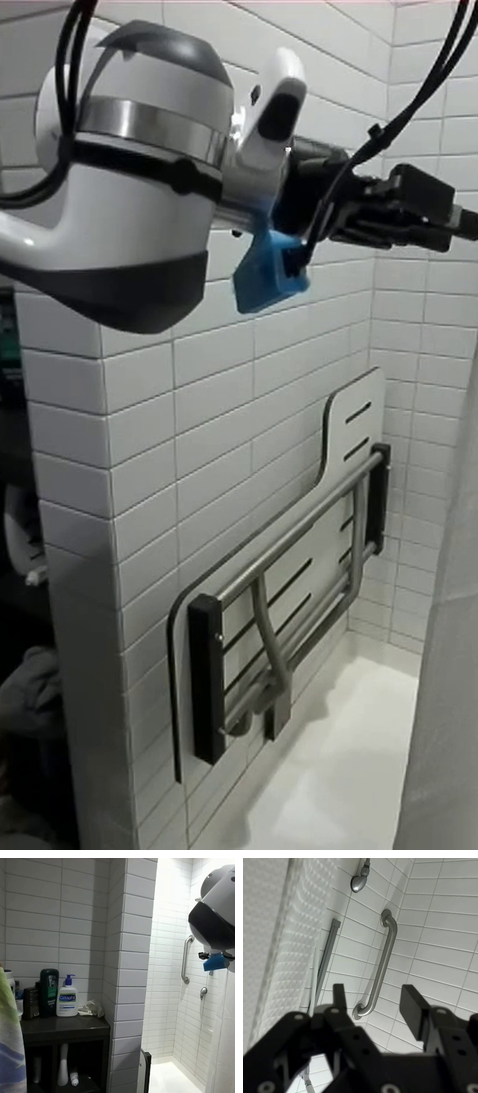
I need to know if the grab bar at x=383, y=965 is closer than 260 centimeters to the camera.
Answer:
yes
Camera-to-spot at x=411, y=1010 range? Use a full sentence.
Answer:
The depth of the spot at x=411, y=1010 is 15 centimeters.
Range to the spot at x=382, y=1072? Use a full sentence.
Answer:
The z-distance from the camera to the spot at x=382, y=1072 is 8 centimeters.
